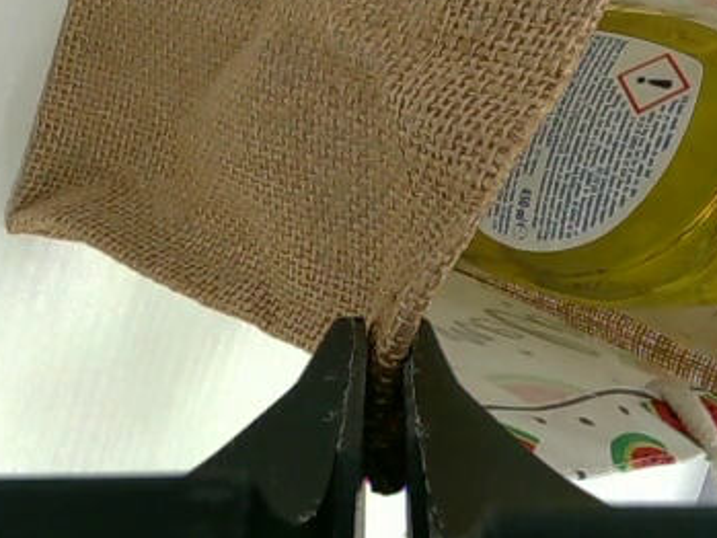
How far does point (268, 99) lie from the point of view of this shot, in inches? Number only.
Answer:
6.3
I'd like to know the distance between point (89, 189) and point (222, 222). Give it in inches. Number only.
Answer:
2.1
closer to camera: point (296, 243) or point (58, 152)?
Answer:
point (296, 243)
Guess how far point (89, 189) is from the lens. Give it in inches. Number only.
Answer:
8.1
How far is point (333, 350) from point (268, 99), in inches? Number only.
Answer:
2.4
